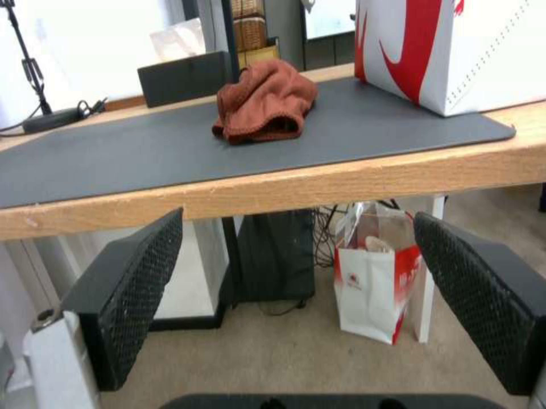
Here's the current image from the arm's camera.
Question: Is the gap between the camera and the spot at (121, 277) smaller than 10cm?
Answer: yes

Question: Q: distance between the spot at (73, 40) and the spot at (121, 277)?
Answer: 106.2cm

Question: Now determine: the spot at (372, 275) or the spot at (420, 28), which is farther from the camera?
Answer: the spot at (372, 275)

